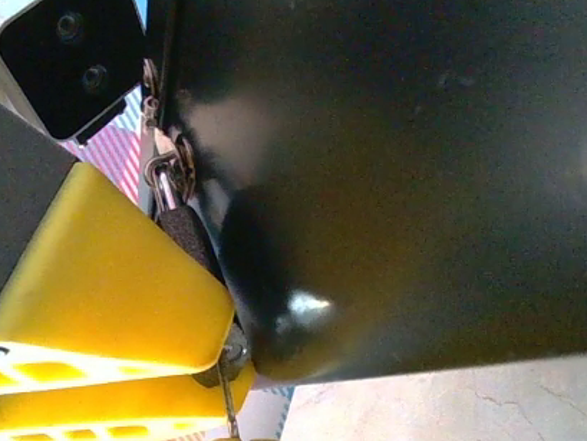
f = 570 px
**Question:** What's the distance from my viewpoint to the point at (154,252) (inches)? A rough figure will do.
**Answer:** 4in

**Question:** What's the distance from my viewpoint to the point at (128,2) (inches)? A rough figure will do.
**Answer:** 6in

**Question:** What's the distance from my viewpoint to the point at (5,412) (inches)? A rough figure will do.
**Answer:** 5in

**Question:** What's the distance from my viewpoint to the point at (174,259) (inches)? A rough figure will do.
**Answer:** 4in

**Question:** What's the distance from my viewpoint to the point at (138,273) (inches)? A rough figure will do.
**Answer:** 4in

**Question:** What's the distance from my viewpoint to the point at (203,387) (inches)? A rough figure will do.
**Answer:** 5in

